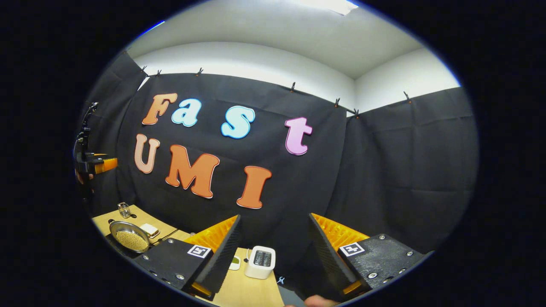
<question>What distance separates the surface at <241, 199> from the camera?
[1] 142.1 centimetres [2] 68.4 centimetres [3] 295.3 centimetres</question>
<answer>[2] 68.4 centimetres</answer>
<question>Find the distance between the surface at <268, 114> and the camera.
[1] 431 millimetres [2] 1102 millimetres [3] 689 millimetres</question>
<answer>[3] 689 millimetres</answer>
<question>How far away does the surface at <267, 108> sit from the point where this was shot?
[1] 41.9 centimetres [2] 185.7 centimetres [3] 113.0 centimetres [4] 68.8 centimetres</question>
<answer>[4] 68.8 centimetres</answer>
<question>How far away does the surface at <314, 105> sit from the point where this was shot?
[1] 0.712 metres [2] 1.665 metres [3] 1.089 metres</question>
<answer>[1] 0.712 metres</answer>
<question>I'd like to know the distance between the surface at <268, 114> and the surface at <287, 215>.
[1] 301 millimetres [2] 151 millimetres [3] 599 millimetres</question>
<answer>[3] 599 millimetres</answer>
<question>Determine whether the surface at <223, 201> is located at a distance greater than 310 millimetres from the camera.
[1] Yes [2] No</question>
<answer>[1] Yes</answer>
